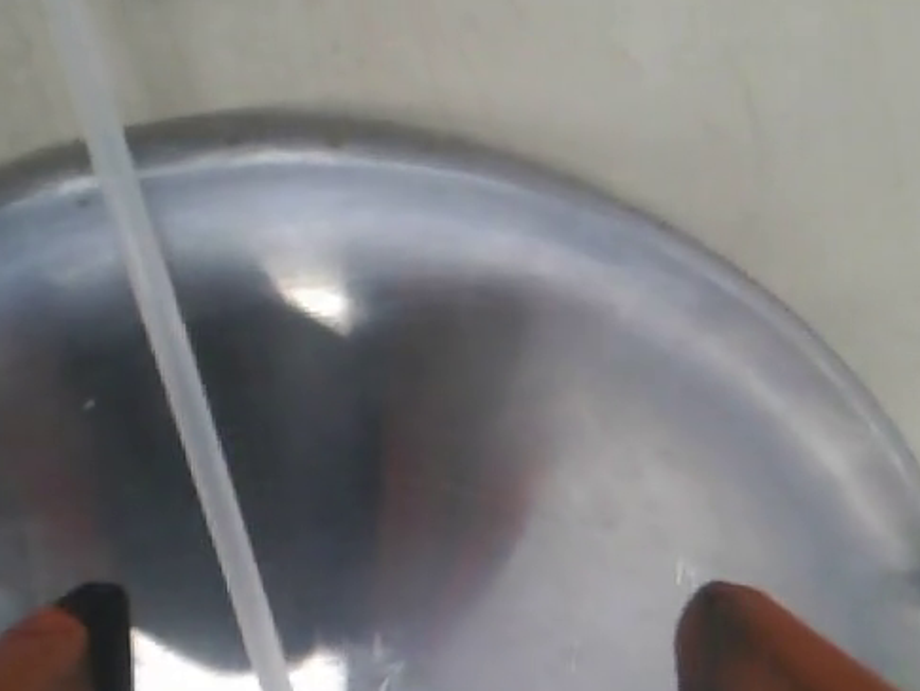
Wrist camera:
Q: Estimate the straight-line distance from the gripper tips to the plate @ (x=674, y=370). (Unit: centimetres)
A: 6.7
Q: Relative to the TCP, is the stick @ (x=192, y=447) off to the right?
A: No
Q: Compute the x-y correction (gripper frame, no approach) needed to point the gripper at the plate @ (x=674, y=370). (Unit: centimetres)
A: 4.3 right, 2.3 up
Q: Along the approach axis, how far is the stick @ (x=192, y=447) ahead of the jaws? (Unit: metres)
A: 0.030
